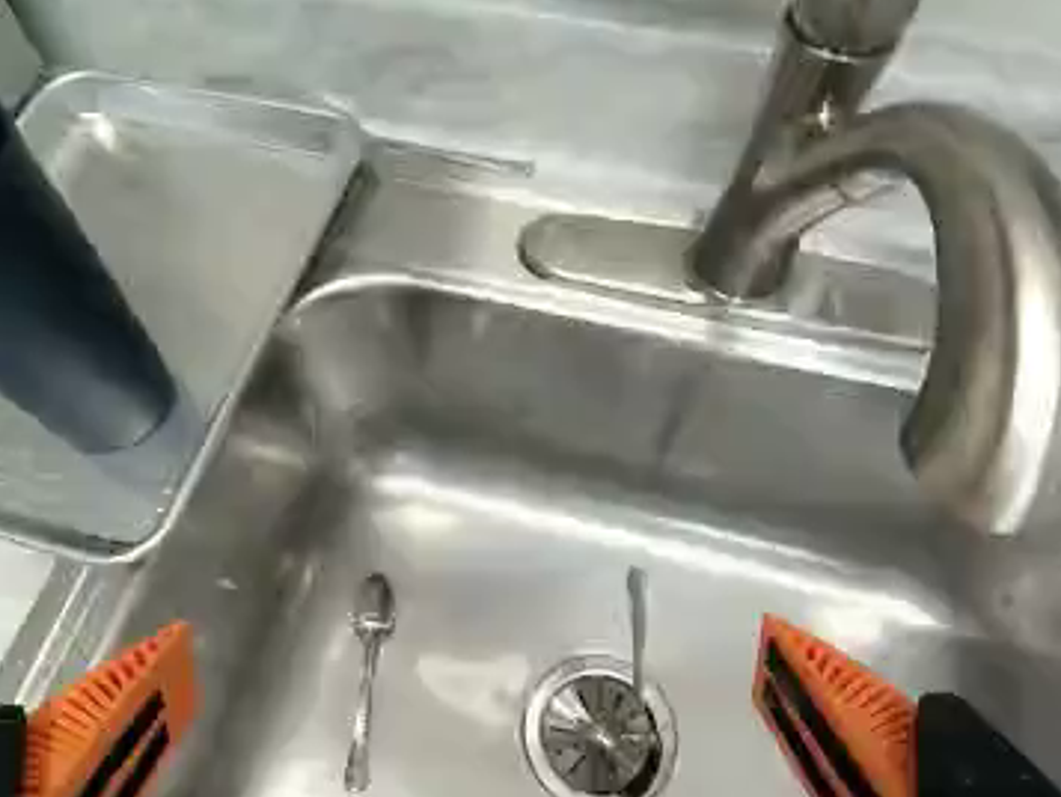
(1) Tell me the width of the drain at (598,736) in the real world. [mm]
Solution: 113
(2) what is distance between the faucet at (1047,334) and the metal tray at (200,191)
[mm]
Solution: 470
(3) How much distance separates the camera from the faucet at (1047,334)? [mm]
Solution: 181
